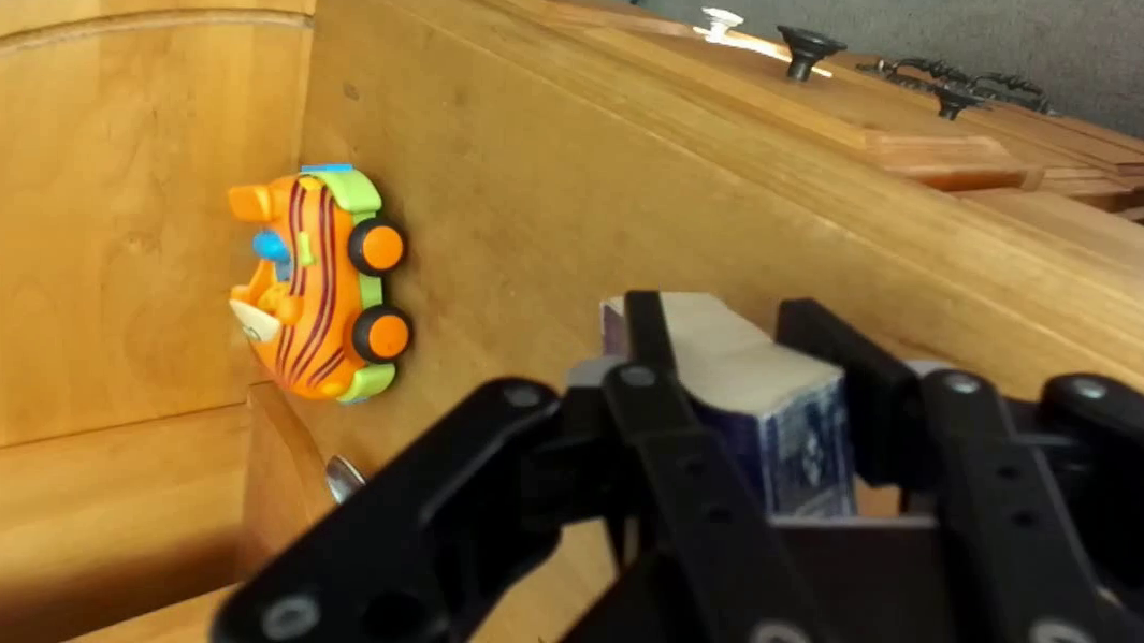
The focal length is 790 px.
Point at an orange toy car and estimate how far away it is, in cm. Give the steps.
Position in the image: (323, 294)
Edge pixels: (311, 167), (326, 400)
Apparent size = sqrt((326 - 311)**2 + (400 - 167)**2) = 233 px
Actual size ~ 11.6 cm
Distance from the camera = focal length * actual size / apparent size = 790 * 11.6 / 233 = 39.3 cm
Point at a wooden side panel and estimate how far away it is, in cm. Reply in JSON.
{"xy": [99, 224], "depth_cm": 43.1}
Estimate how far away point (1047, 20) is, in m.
0.837
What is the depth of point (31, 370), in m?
0.444
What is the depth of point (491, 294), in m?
0.340
